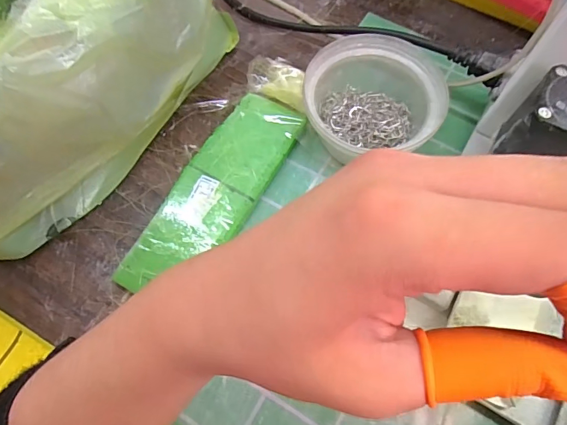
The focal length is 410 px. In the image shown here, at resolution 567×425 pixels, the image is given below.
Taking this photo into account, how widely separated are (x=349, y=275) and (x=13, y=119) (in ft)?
0.747

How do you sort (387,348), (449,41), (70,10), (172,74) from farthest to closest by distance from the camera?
(449,41)
(172,74)
(70,10)
(387,348)

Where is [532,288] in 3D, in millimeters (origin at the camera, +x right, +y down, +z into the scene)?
(57, 17, 94)

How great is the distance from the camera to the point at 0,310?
10.78 inches

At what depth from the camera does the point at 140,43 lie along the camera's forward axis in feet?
0.865

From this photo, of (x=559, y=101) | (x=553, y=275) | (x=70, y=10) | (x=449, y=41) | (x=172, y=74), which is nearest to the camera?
(x=553, y=275)

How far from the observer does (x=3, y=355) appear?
26.0 centimetres

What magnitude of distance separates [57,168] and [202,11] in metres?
0.149

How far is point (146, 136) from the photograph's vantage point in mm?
311

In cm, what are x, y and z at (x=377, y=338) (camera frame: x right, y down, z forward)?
(2.8, 3.7, 12.1)

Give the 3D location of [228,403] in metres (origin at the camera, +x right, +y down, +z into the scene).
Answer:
(-0.035, 0.120, 0.258)

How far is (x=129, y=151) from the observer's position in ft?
1.010

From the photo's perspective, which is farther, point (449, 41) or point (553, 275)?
point (449, 41)

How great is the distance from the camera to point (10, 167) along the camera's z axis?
0.249m

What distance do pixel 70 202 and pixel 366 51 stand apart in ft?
0.805

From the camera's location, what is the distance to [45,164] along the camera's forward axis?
0.880ft

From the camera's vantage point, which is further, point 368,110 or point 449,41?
point 449,41

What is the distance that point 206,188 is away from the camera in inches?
11.89

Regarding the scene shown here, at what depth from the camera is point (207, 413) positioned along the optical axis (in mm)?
257

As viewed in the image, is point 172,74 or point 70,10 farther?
point 172,74

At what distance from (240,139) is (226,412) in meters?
0.193

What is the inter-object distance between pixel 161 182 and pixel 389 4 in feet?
0.887

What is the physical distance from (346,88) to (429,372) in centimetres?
25.7
